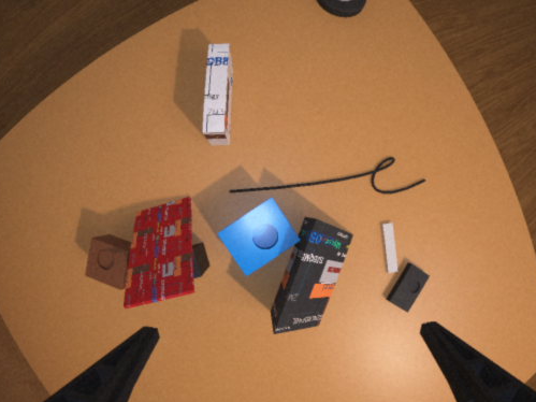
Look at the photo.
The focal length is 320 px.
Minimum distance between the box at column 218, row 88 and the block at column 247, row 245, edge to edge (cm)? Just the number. 9.9
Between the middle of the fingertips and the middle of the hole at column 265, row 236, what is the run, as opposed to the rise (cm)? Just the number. 0.4
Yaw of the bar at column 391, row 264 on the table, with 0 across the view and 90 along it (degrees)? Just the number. 81
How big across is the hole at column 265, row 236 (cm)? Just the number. 3.3
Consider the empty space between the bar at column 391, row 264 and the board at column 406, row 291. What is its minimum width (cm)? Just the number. 1.1
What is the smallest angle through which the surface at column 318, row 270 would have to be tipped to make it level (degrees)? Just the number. 49
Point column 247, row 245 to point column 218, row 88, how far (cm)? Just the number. 20.3
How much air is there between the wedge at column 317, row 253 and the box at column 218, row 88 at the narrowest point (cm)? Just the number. 15.4
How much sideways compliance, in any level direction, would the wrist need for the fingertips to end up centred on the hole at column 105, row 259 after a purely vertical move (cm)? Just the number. 22.4
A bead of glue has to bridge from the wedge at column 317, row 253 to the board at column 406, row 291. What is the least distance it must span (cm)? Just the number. 9.1
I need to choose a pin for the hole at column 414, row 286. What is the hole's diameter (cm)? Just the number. 2.1
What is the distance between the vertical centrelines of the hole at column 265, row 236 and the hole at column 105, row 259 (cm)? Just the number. 22.6
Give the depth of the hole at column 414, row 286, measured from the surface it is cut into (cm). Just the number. 0.4
